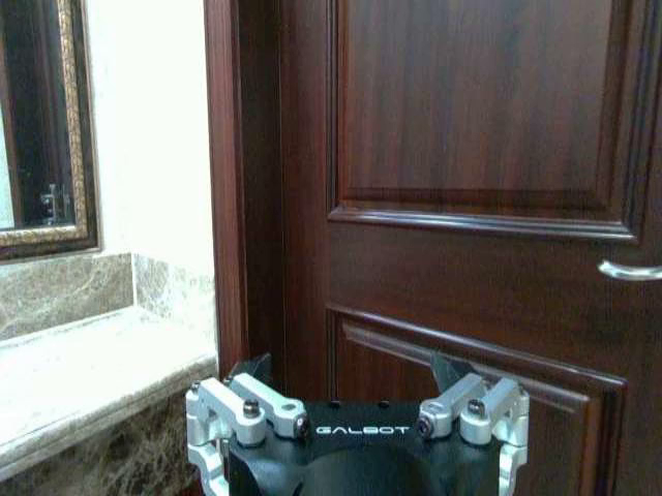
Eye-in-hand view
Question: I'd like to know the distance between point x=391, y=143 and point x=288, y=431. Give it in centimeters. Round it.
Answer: ~49 centimetres

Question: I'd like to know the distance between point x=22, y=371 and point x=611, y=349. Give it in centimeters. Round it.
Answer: ~93 centimetres

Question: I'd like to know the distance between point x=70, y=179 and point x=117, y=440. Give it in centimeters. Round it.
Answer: ~48 centimetres

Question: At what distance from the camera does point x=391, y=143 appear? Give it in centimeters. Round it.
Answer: ~56 centimetres

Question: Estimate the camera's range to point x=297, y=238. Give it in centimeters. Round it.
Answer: ~69 centimetres

